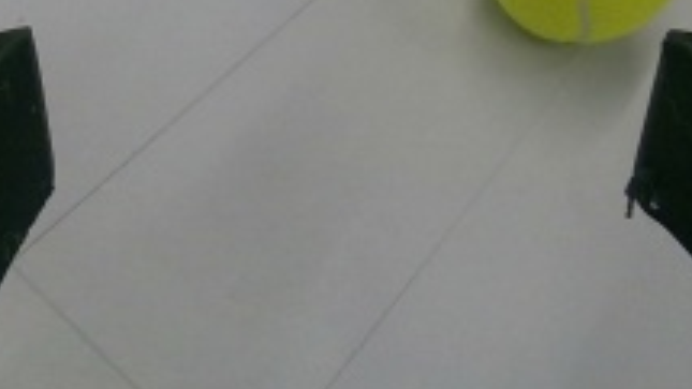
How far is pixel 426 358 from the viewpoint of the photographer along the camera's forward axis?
0.21 meters

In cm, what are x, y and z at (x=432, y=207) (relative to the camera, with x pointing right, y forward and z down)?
(2.7, 22.8, 0.4)

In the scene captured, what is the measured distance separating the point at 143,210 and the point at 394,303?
0.08m

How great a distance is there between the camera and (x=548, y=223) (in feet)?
0.76

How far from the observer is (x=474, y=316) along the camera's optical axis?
0.21m

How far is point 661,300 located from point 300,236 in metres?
0.11

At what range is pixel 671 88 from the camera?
91mm

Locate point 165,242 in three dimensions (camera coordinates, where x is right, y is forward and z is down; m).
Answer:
(-0.054, 0.208, 0.014)

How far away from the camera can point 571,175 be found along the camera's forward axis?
24.2 cm

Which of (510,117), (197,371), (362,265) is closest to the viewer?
(197,371)

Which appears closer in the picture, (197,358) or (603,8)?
(197,358)

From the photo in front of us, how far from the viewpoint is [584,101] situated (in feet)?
0.84

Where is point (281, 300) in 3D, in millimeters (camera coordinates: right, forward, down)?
(-19, 206, 30)

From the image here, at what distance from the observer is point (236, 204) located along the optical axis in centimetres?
21.7

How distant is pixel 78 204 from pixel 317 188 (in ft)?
0.24

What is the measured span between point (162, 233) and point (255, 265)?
0.097 feet

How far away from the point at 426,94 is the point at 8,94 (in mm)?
180

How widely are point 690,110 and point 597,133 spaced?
170 mm

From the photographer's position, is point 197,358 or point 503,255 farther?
point 503,255

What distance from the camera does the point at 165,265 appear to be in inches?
8.07

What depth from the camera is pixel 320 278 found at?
0.693ft

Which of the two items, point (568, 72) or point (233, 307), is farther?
point (568, 72)

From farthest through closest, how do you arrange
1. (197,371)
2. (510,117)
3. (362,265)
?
(510,117)
(362,265)
(197,371)
